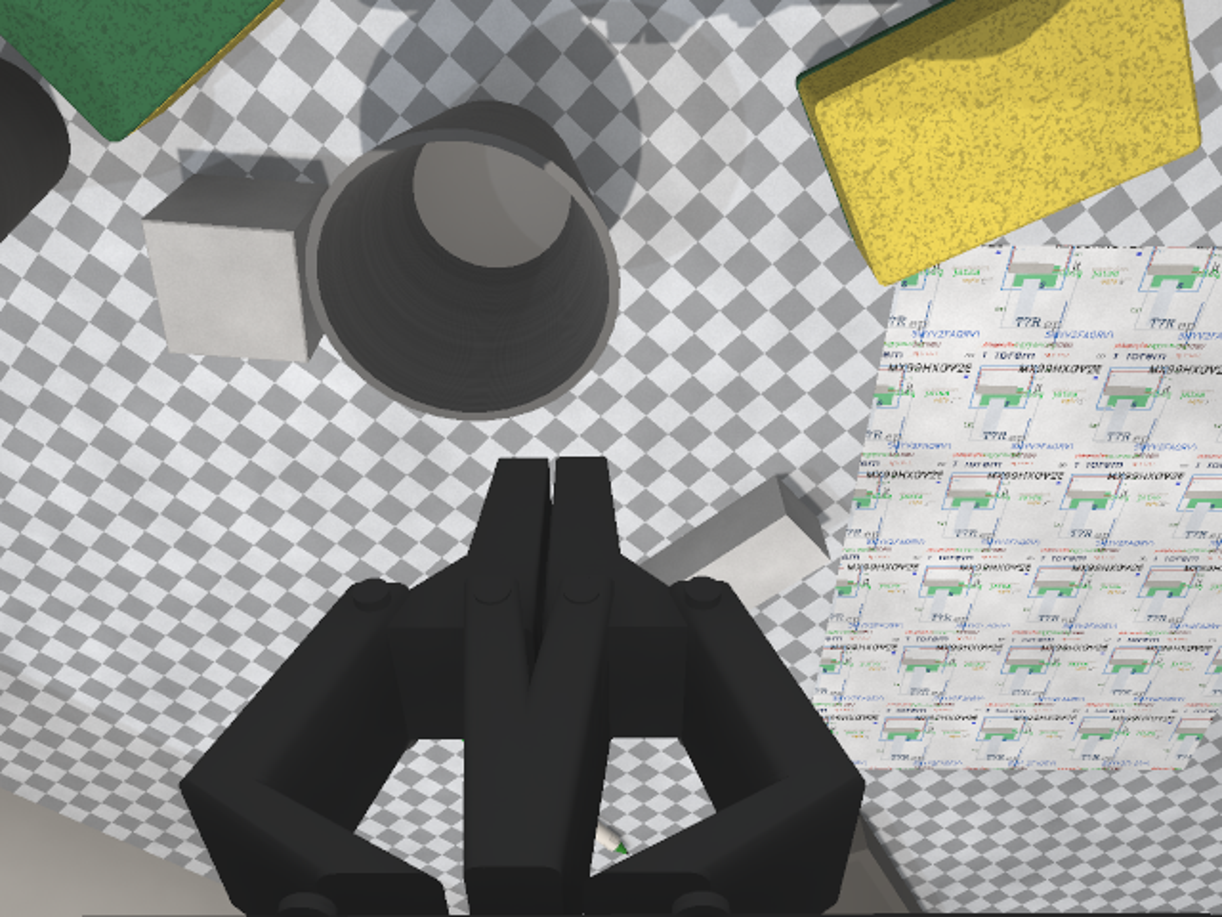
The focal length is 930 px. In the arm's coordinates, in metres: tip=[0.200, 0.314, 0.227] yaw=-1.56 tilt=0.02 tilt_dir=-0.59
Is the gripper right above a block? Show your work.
Block: at (749, 545)
Going straight down, the gripper lands at: (577, 191)
Error right in the image ~ 0.065 m
Error up in the image ~ -0.151 m
Image right, in the arm's axes = (cos(yaw), sin(yaw)) = (cos(-1.56), sin(-1.56)) = (0.011, -1.000)
Image up, in the arm's axes = (-sin(yaw), cos(yaw)) = (1.000, 0.011)
Move = error right * image right + error up * image up = 0.065 * (0.011, -1.000) + (-0.151) * (1.000, 0.011) = (-0.150, -0.067) m
New position = tip + move = (0.200, 0.314) + (-0.150, -0.067) = (0.050, 0.247) m
Length of the move = sqrt((-0.150)**2 + (-0.067)**2) = 0.164 m
Lined up (within 0.02 m)? 0.164 >= 0.02, so no
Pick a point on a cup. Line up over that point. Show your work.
Cup: at (464, 266)
Going straight down, the gripper lands at: (577, 191)
Error right in the image ~ -0.041 m
Error up in the image ~ -0.038 m
Image right, in the arm's axes = (cos(yaw), sin(yaw)) = (cos(-1.56), sin(-1.56)) = (0.011, -1.000)
Image up, in the arm's axes = (-sin(yaw), cos(yaw)) = (1.000, 0.011)
Move = error right * image right + error up * image up = -0.041 * (0.011, -1.000) + (-0.038) * (1.000, 0.011) = (-0.038, 0.041) m
New position = tip + move = (0.200, 0.314) + (-0.038, 0.041) = (0.162, 0.355) m
Length of the move = sqrt((-0.038)**2 + 0.041**2) = 0.056 m
Lined up already (within 0.02 m)? 0.056 >= 0.02, so no
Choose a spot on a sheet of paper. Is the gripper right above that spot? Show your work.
Sheet of paper: at (1037, 518)
Going straight down, the gripper lands at: (577, 191)
Error right in the image ~ 0.195 m
Error up in the image ~ -0.161 m
Image right, in the arm's axes = (cos(yaw), sin(yaw)) = (cos(-1.56), sin(-1.56)) = (0.011, -1.000)
Image up, in the arm's axes = (-sin(yaw), cos(yaw)) = (1.000, 0.011)
Move = error right * image right + error up * image up = 0.195 * (0.011, -1.000) + (-0.161) * (1.000, 0.011) = (-0.159, -0.197) m
New position = tip + move = (0.200, 0.314) + (-0.159, -0.197) = (0.041, 0.117) m
Length of the move = sqrt((-0.159)**2 + (-0.197)**2) = 0.253 m
Lined up (within 0.02 m)? 0.253 >= 0.02, so no
